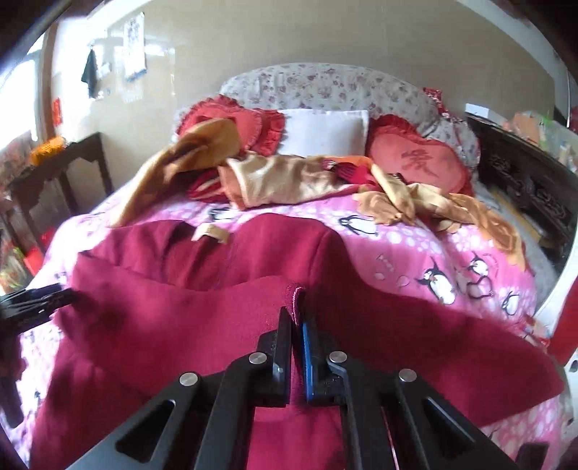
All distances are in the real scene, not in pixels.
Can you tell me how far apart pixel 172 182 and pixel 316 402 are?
0.35 meters

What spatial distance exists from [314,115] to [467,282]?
0.65 metres

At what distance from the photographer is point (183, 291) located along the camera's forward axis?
0.648 feet

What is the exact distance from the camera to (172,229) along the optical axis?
0.795 feet

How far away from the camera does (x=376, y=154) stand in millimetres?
647

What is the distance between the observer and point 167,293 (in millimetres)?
198

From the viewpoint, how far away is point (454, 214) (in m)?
0.33

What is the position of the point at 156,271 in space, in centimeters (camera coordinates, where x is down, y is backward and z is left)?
(1.6, -21.7, 15.1)

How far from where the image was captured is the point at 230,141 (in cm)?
33.2

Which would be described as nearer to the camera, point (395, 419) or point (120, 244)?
point (395, 419)

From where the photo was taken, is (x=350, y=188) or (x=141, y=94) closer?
(x=350, y=188)

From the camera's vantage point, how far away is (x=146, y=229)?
0.24 m

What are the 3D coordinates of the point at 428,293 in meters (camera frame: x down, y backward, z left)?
(0.038, -0.199, -0.144)

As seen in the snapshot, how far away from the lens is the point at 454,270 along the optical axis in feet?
0.75

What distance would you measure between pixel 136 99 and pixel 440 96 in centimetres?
168.2

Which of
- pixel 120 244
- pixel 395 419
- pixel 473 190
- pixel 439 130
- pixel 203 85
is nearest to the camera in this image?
pixel 395 419

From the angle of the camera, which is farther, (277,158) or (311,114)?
(311,114)

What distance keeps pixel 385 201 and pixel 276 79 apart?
692 mm

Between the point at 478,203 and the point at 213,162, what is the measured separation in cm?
49.9

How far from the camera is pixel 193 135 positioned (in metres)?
0.29

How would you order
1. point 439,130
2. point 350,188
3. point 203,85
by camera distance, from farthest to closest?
point 203,85 > point 439,130 > point 350,188

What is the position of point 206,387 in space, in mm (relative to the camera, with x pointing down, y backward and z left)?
(46, -64, 30)

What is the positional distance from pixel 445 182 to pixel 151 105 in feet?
5.10
